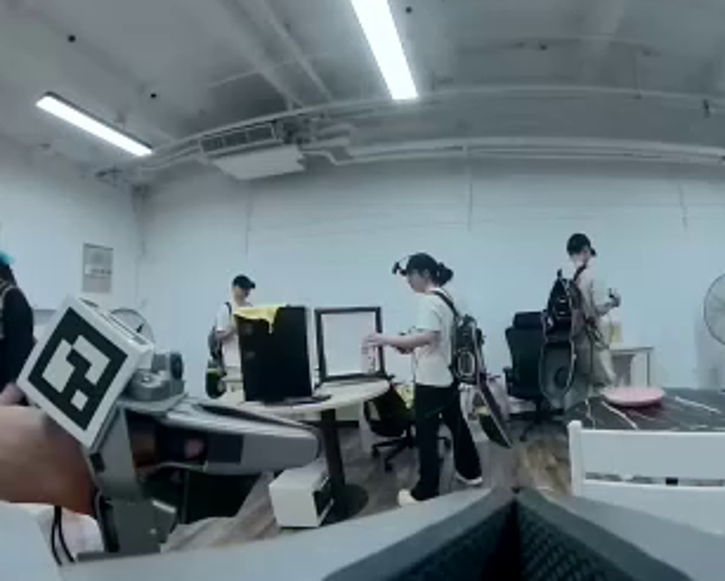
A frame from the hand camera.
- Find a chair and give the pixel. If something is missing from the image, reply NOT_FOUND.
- 660,473
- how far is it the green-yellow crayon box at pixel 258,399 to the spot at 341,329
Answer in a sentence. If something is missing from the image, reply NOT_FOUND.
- NOT_FOUND
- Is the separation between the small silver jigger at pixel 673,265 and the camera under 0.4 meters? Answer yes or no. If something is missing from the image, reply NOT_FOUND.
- NOT_FOUND
